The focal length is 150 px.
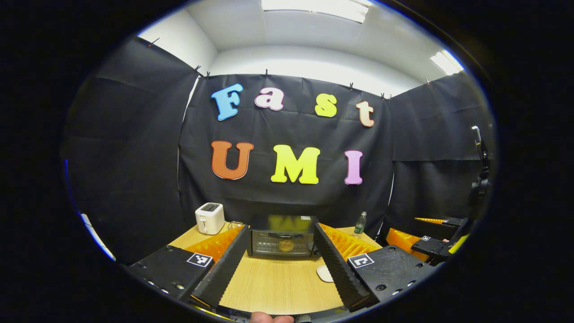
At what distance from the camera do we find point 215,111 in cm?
90.4

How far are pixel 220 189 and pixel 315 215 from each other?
2.189ft

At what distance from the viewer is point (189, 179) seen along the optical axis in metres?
0.825

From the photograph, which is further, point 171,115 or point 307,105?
point 307,105

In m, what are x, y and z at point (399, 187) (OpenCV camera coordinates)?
(0.839, 0.188, 0.811)

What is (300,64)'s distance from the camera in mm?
976

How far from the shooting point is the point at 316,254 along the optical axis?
1.572 ft

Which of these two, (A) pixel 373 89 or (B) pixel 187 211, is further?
(A) pixel 373 89

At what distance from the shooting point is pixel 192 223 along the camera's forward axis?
82.0 centimetres

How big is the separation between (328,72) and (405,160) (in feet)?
3.411

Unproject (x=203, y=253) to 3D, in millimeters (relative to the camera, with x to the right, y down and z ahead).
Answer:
(-60, 72, 71)

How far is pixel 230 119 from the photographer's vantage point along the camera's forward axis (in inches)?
36.22

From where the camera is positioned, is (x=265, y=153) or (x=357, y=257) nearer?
(x=357, y=257)

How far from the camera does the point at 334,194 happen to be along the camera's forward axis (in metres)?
0.933

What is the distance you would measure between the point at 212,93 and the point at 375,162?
139.5 cm

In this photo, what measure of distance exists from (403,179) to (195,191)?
58.80 inches

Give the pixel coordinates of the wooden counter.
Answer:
(278, 287)

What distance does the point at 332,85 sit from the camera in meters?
0.972

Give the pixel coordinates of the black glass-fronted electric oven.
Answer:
[281,240]
